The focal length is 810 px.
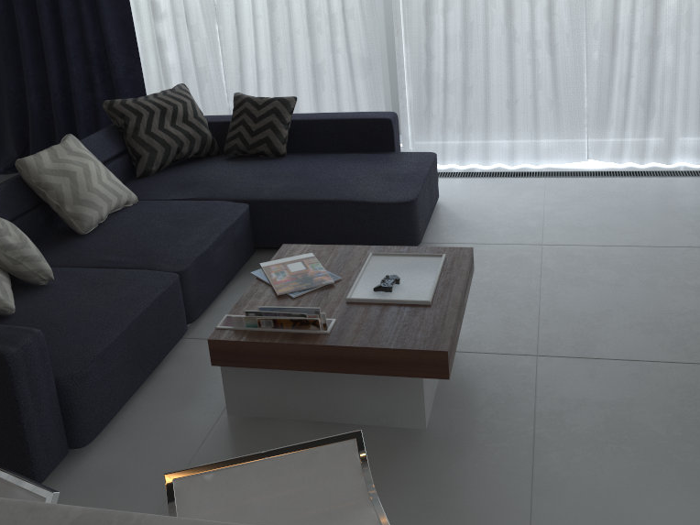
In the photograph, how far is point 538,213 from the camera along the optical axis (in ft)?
14.5

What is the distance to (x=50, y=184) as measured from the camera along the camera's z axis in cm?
374

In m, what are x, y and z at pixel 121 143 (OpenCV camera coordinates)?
(-1.32, -0.68, 4.62)

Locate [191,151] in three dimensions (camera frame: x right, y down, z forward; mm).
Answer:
(-941, -654, 4747)

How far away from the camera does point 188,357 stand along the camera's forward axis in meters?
3.34

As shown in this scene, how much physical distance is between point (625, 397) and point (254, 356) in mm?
1265

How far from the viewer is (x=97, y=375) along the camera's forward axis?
2.81m

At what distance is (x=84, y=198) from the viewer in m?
3.82

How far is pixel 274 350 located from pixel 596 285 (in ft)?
5.33

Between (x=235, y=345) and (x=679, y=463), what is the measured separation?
142 centimetres

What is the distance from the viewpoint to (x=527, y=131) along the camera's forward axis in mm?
5118

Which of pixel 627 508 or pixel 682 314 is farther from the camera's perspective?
pixel 682 314

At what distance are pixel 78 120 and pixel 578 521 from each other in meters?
4.63

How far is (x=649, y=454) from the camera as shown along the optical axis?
8.40ft

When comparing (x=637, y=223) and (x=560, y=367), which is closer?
(x=560, y=367)

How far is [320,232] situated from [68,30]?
271cm

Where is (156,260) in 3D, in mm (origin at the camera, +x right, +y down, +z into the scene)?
(-829, -11, 3495)

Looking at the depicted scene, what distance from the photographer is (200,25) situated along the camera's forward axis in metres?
5.40

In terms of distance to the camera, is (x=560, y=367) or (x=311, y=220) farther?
(x=311, y=220)

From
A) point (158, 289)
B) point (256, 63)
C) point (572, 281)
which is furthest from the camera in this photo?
point (256, 63)

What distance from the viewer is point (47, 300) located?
3.17 metres

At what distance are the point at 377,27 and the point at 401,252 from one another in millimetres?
2345

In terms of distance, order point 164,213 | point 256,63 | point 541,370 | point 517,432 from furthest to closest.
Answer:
1. point 256,63
2. point 164,213
3. point 541,370
4. point 517,432
